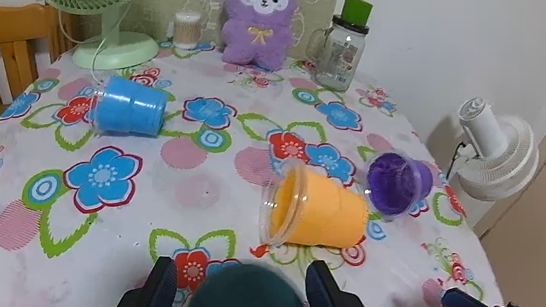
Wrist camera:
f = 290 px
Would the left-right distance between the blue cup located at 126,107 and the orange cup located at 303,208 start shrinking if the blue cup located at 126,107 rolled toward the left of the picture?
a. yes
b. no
b. no
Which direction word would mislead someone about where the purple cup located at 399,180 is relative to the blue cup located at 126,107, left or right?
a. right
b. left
b. left
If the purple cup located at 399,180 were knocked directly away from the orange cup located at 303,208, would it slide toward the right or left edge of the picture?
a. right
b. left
a. right
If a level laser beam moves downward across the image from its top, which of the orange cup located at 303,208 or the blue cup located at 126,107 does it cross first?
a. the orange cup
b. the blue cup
b. the blue cup
